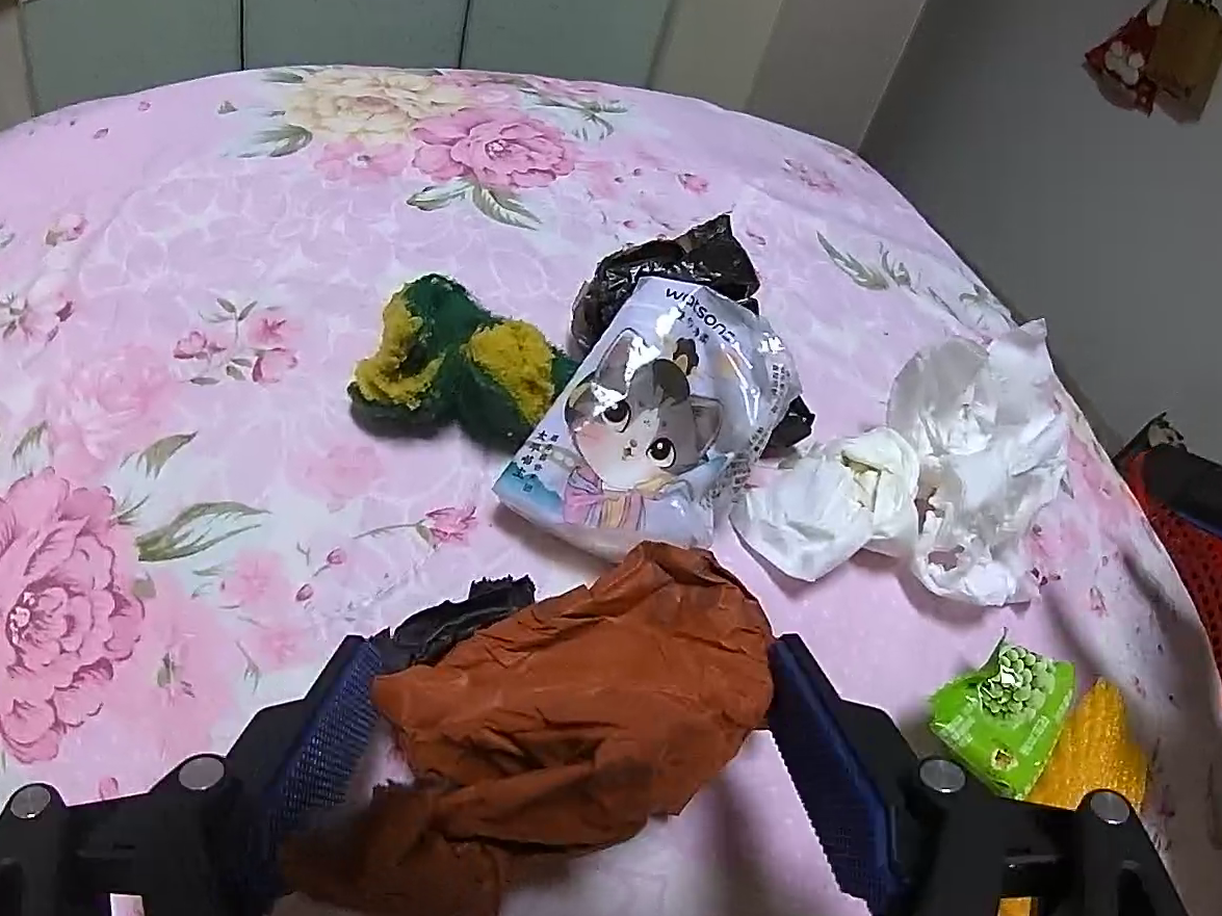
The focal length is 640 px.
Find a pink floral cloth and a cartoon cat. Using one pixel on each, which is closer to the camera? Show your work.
Pink floral cloth: at (74, 511), depth ~ 13.6 cm
Cartoon cat: at (640, 430), depth ~ 15.6 cm
Depths: 13.6 < 15.6
Closer to the camera: pink floral cloth
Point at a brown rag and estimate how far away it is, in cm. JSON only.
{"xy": [581, 716], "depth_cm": 10.0}
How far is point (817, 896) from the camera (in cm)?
12.2
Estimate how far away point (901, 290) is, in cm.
28.9
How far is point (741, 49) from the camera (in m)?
0.830
